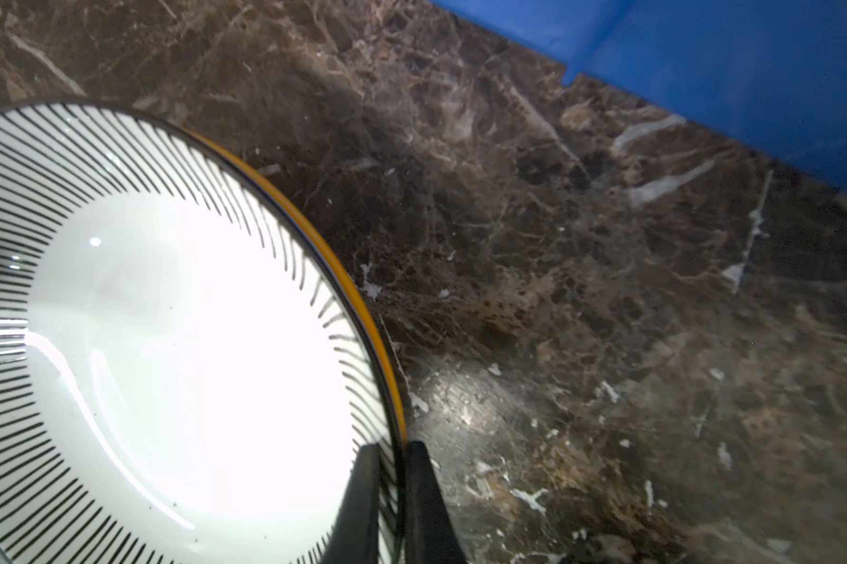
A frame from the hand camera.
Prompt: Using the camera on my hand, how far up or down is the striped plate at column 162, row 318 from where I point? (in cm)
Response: 1.5cm up

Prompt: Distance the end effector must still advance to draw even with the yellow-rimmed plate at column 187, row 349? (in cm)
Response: 4.4cm

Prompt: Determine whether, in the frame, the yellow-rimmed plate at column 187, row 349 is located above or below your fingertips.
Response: above

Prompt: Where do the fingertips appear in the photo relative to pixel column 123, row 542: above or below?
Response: above

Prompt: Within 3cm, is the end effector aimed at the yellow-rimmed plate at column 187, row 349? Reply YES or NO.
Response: NO

